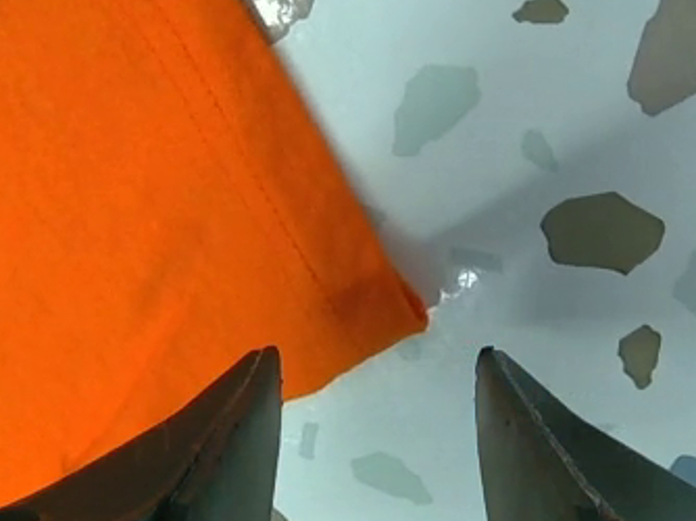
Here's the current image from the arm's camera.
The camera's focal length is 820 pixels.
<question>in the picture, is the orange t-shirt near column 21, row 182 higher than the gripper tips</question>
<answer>yes</answer>
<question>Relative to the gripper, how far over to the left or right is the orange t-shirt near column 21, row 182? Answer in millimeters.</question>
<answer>left: 77 mm</answer>
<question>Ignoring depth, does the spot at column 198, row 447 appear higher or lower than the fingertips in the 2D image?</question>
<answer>lower</answer>
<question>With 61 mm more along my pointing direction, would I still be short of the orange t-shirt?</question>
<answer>no</answer>
